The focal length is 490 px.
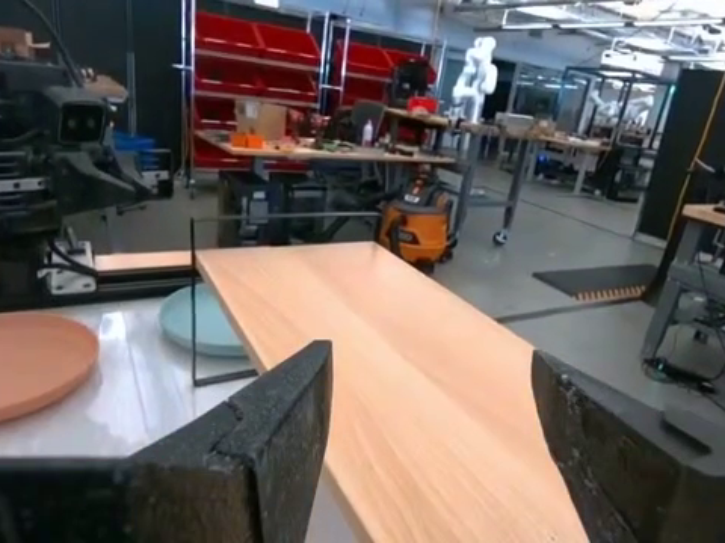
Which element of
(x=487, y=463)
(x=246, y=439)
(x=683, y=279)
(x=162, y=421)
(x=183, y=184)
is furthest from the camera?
(x=183, y=184)

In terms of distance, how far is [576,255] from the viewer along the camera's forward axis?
3.912 m

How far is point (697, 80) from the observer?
3.614 metres

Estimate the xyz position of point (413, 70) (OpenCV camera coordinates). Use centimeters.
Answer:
(46.9, -185.8, 450.1)

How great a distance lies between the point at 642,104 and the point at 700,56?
2.090 feet

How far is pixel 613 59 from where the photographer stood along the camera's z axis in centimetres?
512.6

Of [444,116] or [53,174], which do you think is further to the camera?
[444,116]

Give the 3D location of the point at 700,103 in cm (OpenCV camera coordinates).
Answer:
(255.1, -127.2, 358.7)

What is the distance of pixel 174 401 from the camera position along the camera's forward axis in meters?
0.481

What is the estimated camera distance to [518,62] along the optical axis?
5.098 meters

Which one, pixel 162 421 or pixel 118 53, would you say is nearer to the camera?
pixel 162 421

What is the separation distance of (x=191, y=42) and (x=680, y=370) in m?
4.038

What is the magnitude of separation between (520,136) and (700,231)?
1.538 metres

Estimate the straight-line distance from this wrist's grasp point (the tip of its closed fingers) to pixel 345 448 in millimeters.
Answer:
152

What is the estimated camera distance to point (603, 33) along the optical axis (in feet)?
16.603

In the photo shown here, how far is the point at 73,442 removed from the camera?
1.366 ft

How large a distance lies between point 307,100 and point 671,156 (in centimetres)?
309.3

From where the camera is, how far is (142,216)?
3.470 meters

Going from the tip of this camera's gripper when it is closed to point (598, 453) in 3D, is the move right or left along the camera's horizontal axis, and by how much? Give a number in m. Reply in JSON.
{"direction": "right", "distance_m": 0.024}

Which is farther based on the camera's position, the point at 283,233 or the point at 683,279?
the point at 283,233

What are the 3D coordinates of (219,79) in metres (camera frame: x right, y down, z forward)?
(-1.170, -1.581, 4.054)

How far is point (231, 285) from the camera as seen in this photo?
1.316 ft

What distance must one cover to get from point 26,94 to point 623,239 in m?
4.960

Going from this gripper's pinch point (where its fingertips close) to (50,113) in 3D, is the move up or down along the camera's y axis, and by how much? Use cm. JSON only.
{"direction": "up", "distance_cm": 17.2}

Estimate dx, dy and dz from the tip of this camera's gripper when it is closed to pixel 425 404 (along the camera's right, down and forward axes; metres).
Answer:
(0.022, 0.058, 0.171)

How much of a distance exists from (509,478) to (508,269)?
337.5 centimetres

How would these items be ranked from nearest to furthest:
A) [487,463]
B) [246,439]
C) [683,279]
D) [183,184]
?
1. [246,439]
2. [487,463]
3. [683,279]
4. [183,184]
